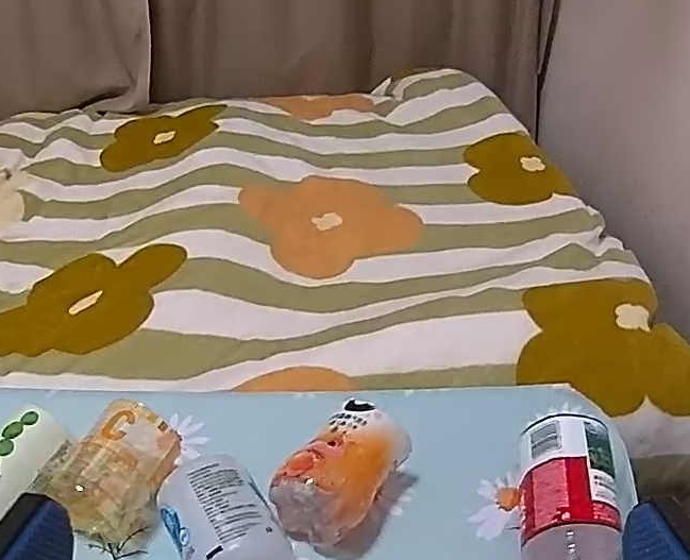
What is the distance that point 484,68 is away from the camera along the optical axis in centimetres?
161.6

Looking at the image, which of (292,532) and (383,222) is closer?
(292,532)

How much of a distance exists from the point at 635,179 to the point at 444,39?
705mm

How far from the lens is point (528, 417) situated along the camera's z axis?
0.487 m

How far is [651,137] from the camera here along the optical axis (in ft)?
3.643

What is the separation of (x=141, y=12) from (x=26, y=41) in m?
0.338

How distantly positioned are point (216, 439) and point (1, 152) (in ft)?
3.710

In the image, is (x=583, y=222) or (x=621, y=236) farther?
(x=621, y=236)

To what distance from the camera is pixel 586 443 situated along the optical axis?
388mm

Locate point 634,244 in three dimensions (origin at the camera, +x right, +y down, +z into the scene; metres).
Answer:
(0.570, -0.074, 1.202)

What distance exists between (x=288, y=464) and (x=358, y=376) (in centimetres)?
30.4

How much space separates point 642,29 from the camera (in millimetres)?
1089

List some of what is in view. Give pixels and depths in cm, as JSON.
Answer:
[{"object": "red-labelled bottle", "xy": [567, 515], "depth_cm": 34.4}, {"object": "striped quilt", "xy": [235, 242], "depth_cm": 95.9}, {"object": "orange bottle", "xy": [340, 478], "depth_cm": 37.4}, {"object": "white bottle", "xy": [226, 520], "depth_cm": 34.2}]

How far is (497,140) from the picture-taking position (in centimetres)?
126.9

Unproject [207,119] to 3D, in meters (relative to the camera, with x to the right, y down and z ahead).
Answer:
(-0.287, -0.339, 1.329)

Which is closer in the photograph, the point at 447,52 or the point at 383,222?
the point at 383,222

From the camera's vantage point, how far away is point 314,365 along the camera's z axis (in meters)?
0.708

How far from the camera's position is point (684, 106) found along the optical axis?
99.2cm
